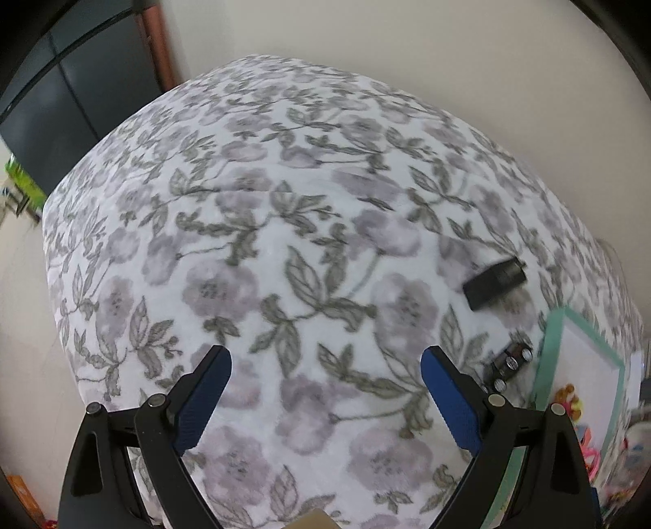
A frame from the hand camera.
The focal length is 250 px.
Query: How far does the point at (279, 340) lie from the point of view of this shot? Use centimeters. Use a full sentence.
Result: From the lens, the point at (279, 340) is about 19.4 cm away.
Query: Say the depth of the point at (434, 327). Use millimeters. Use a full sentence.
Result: Along the camera's viewing axis, the point at (434, 327) is 201 mm out.
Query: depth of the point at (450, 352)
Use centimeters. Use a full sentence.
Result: From the lens, the point at (450, 352) is about 19.3 cm away.
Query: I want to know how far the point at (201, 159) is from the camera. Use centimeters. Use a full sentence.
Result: The point at (201, 159) appears at a camera distance of 27.8 cm.
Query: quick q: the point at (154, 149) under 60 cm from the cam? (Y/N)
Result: Y
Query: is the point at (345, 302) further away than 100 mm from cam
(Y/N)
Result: Y
